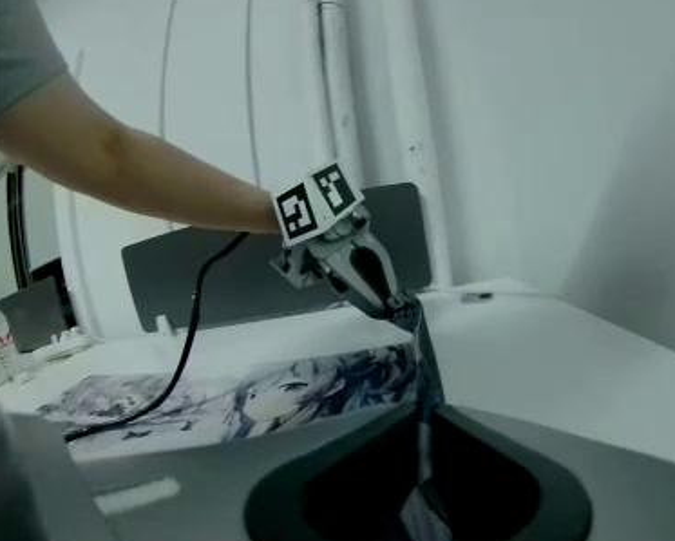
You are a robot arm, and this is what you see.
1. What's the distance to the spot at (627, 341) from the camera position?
0.190 m
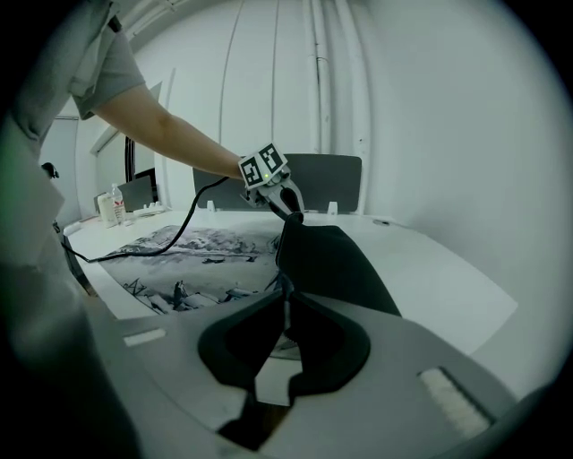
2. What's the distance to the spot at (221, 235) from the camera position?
0.359 m
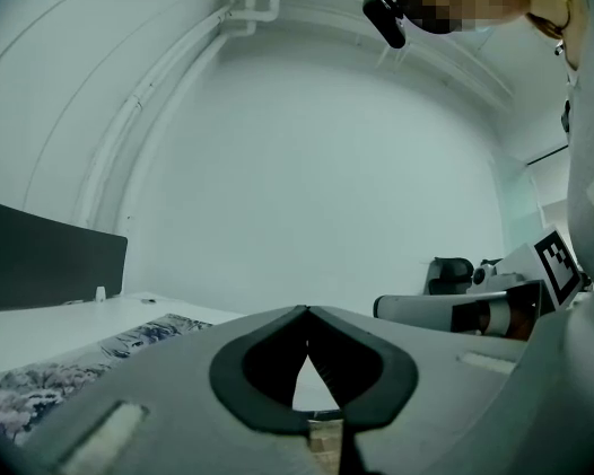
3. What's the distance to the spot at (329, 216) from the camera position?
0.917 m
